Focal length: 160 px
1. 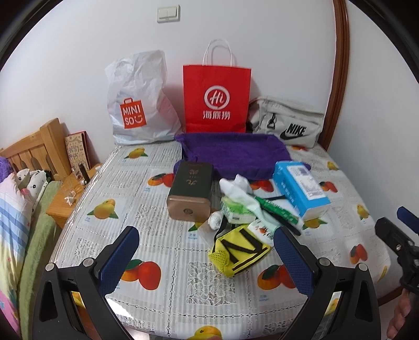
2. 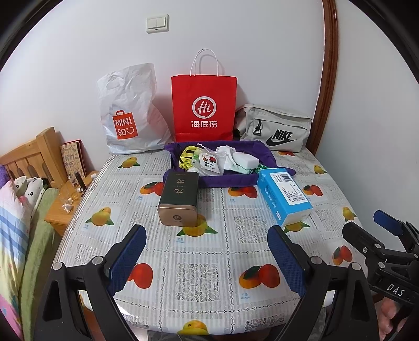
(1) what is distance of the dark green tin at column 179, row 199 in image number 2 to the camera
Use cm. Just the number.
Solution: 32.8
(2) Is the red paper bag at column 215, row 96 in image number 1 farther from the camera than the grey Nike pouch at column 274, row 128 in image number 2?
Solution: no
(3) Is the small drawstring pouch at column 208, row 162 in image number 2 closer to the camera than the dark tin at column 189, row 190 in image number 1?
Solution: no
